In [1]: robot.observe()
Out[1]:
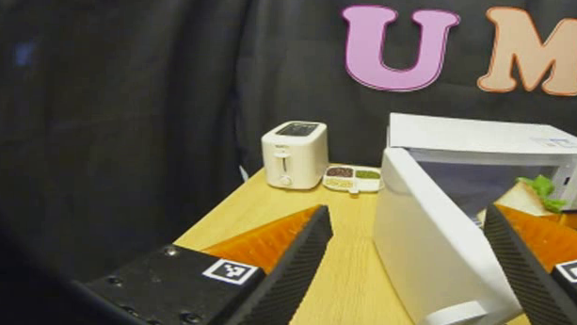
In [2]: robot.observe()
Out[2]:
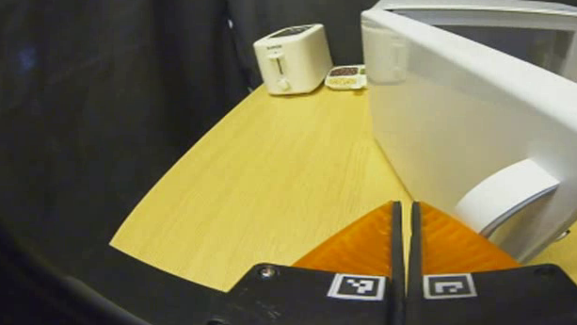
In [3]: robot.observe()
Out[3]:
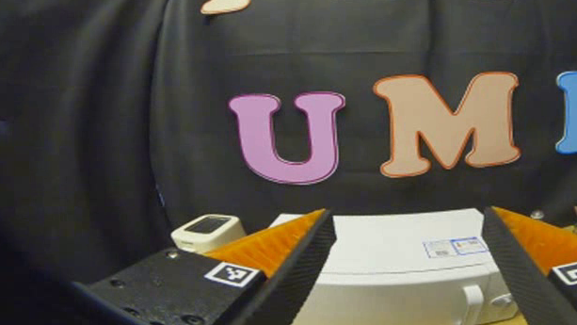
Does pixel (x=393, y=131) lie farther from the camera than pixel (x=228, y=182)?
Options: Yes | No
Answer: No
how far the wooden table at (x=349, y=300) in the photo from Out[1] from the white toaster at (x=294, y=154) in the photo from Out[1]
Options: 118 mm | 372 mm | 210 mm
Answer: 372 mm
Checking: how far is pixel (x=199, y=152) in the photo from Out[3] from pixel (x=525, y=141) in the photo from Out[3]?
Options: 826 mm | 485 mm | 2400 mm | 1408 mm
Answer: 826 mm
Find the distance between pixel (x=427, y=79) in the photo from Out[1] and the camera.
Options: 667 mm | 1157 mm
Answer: 667 mm
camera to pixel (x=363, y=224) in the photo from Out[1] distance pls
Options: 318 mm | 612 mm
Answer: 612 mm
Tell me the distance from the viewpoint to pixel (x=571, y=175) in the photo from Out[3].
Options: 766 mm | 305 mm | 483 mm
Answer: 483 mm
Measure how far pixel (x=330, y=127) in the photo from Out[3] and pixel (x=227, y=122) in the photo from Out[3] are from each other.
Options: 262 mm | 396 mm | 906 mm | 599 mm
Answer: 262 mm
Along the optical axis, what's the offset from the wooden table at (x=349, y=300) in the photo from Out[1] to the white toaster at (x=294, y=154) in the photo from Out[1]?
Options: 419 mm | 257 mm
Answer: 257 mm
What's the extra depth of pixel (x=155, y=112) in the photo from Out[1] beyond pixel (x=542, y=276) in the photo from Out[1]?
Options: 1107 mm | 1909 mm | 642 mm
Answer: 642 mm
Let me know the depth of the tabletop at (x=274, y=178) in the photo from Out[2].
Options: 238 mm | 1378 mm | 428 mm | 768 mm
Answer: 428 mm
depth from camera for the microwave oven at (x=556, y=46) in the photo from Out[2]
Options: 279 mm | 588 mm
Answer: 279 mm
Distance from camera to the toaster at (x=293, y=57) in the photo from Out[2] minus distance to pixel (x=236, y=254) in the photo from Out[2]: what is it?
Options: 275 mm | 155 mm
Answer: 275 mm
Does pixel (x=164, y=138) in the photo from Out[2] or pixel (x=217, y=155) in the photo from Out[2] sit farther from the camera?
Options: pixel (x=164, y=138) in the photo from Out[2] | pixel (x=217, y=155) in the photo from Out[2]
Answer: pixel (x=164, y=138) in the photo from Out[2]
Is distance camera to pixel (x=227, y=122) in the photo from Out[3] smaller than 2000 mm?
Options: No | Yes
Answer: Yes
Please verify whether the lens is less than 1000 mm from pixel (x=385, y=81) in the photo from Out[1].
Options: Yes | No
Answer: Yes
